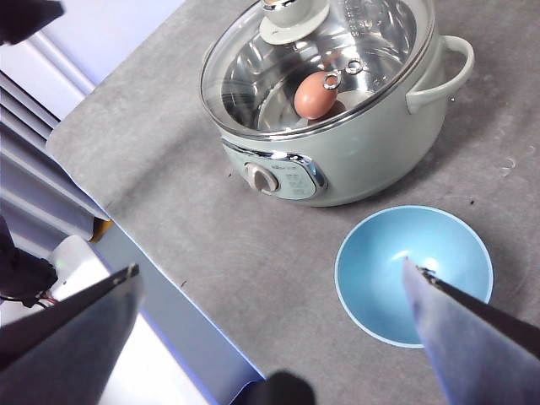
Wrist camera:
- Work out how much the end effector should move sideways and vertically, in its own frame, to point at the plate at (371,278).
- 88 mm right, then 122 mm down
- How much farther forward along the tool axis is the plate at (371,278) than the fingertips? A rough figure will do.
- 188 mm
